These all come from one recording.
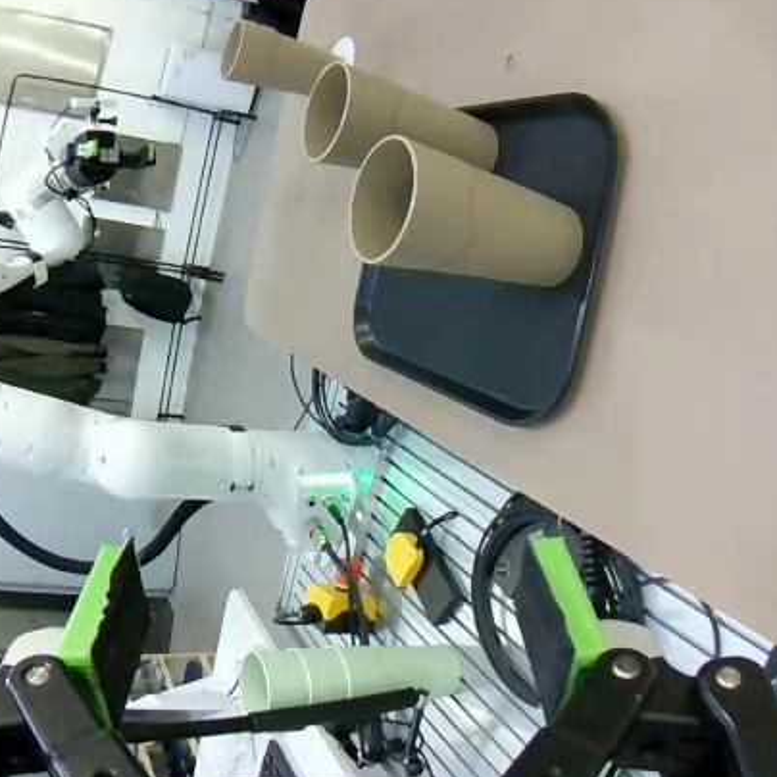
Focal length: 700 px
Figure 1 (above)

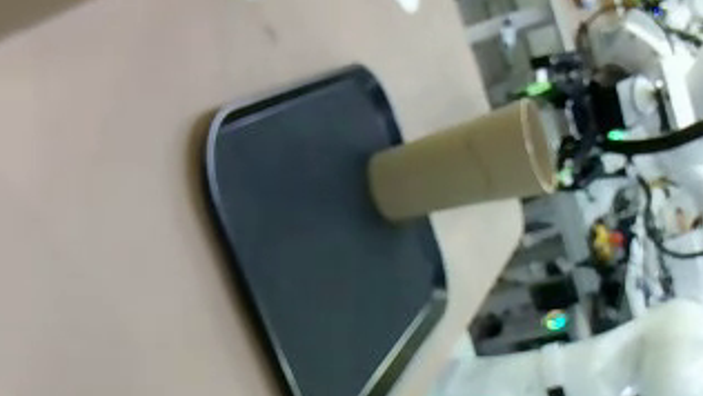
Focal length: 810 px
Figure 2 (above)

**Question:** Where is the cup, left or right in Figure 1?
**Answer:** Left

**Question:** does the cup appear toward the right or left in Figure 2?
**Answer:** Right

